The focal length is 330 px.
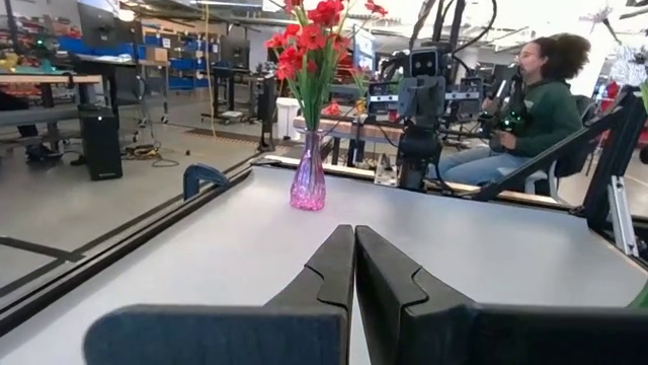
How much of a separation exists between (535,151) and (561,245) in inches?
63.51

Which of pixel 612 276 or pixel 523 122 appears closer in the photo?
pixel 612 276

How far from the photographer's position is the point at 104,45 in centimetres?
364.4

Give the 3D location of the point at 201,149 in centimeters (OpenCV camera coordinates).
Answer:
(-154.8, -44.5, 407.7)

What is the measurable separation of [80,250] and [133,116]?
3.412m

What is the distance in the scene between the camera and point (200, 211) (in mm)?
542

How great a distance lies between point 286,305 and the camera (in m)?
0.057

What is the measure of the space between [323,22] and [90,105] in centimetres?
350.7

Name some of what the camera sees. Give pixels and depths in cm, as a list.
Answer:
- seated person (527, 101): 190.9 cm

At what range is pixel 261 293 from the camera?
0.357 m

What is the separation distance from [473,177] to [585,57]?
885mm

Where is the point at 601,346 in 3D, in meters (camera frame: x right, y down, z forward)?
(0.030, 0.018, 0.036)

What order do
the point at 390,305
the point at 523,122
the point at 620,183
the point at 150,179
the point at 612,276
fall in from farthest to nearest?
the point at 150,179, the point at 523,122, the point at 620,183, the point at 612,276, the point at 390,305

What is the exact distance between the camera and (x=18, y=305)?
291 mm

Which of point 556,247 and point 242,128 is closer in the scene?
point 556,247

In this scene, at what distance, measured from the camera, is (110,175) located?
2967mm

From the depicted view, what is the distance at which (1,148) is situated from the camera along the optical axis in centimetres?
296.1

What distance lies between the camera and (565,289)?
1.380ft
